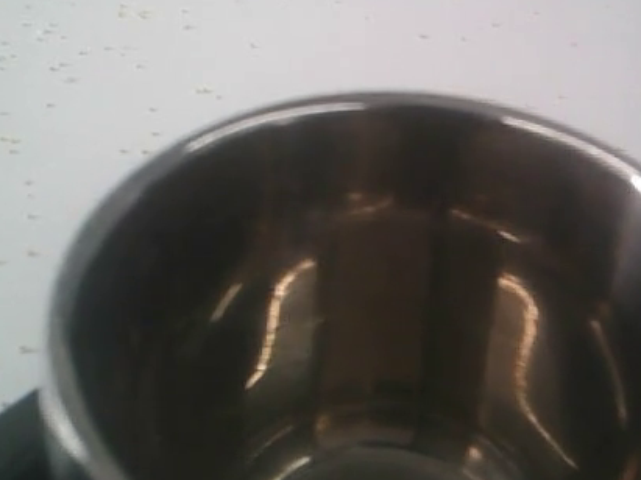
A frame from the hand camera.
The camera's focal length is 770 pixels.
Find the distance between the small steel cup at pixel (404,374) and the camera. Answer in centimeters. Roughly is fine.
10 cm.
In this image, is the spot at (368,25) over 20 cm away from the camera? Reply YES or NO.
YES.
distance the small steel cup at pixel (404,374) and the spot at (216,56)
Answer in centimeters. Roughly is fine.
21 cm.
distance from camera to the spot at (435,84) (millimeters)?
263 mm.
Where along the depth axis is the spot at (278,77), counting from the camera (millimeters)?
276 mm.
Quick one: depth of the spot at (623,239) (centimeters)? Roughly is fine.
10 cm.
